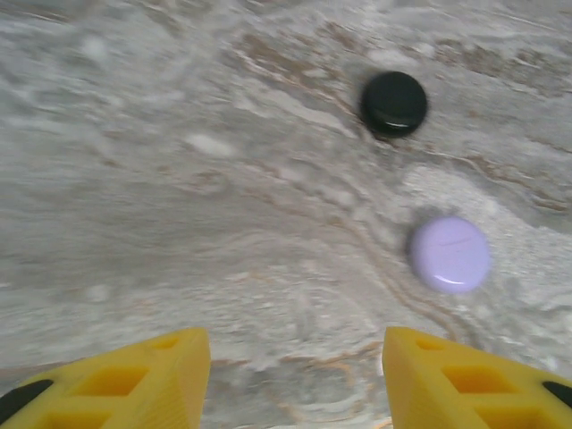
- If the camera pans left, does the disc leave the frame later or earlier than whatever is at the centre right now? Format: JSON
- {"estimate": "earlier"}
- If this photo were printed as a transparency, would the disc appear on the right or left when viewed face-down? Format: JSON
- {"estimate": "left"}
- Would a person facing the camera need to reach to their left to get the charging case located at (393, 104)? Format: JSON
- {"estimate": "yes"}
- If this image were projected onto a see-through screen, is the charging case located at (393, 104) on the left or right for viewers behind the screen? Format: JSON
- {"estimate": "left"}
